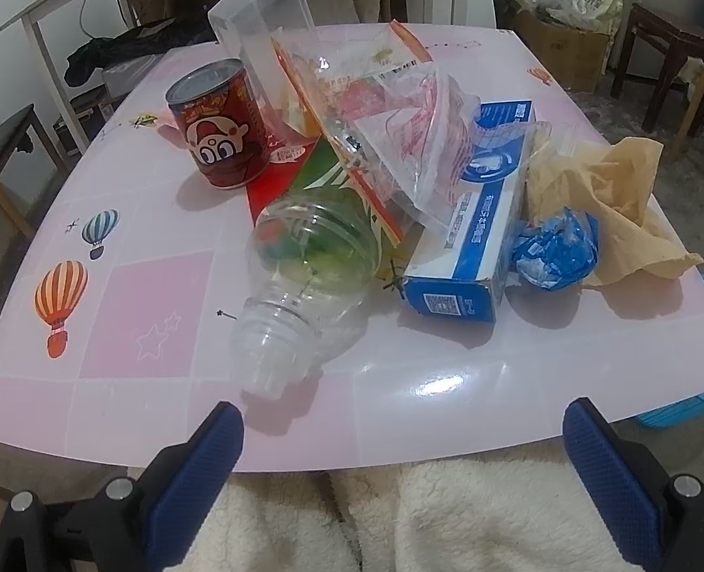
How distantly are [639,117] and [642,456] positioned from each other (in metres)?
1.697

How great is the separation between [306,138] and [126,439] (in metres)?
0.273

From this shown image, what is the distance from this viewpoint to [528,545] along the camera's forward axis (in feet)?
0.521

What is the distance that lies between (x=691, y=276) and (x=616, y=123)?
1331 mm

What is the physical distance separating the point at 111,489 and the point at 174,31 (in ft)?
3.947

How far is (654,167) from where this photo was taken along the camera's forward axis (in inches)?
7.38

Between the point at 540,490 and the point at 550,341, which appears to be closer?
the point at 540,490

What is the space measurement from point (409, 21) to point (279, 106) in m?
1.473

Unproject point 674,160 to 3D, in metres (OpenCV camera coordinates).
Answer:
(1.115, -0.459, 1.024)

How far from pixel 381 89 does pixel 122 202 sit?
26.6 centimetres

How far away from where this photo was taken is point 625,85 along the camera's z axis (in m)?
1.345

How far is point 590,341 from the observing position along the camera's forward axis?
201 mm

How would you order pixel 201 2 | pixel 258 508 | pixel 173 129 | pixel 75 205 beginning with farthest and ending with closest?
pixel 201 2 → pixel 173 129 → pixel 75 205 → pixel 258 508

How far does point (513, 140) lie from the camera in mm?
252

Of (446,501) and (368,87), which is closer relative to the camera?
(446,501)

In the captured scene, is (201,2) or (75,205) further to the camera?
(201,2)

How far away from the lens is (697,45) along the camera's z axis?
0.774 meters

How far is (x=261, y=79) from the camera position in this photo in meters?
0.263

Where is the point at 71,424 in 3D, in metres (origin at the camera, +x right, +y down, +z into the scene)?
(-0.188, 0.087, 0.205)

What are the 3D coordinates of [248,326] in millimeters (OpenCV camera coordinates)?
(-49, 18, 184)

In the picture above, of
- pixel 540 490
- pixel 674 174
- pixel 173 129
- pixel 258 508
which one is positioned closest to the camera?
pixel 540 490

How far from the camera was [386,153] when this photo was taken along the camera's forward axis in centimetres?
18.3

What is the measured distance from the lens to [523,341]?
0.683 ft
